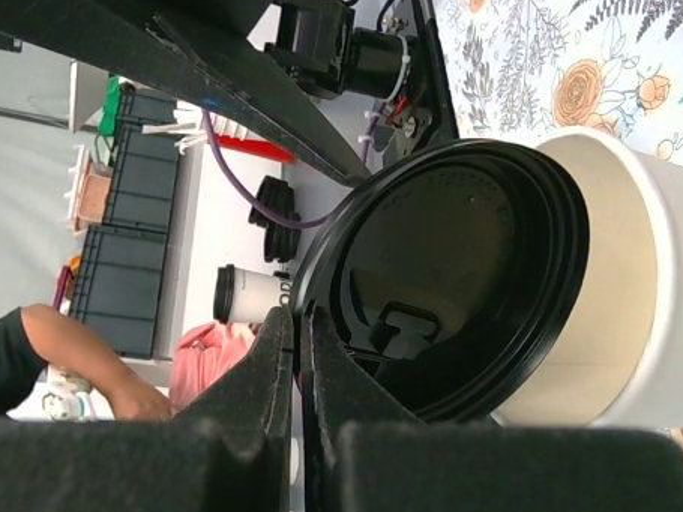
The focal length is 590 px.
1. Could you estimate how far the surface at <309, 389> is from the camera in mm? Leave out the unit.
92
2. Let me know the depth of the surface at <553, 328>. Answer in mm. Leave out the unit.
165
3. What's the spatial distance between the surface at <183, 245> and the surface at <0, 62> in mm? Leave out the unit.
1460
4. Looking at this photo, what's the depth of the surface at <364, 251> in mm? Leave out the unit.
151
5. Where along the depth axis is the surface at <0, 62>, counting from the camera in mm? Leave out the unit.
2882
6. Which of the two, the surface at <650, 105> or the surface at <183, 245>, is further from the camera?
surface at <183, 245>
